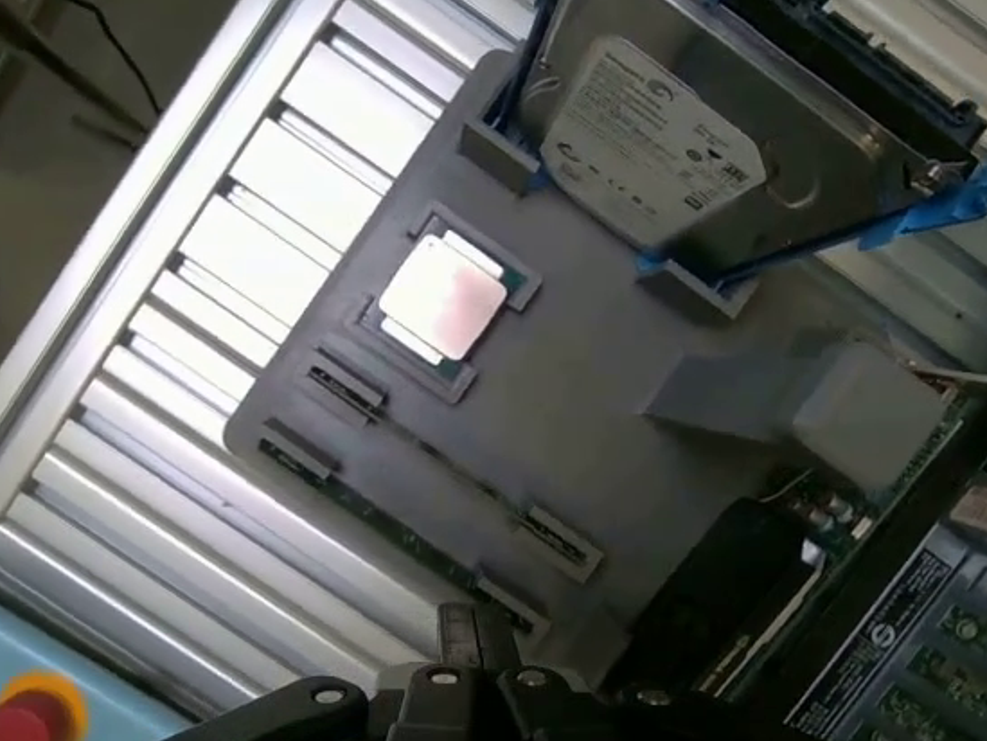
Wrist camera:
The distance between the lens and the square silver processor located at (444, 295) is 0.289 meters.
The width across the square silver processor located at (444, 295) works out to 0.042 meters.
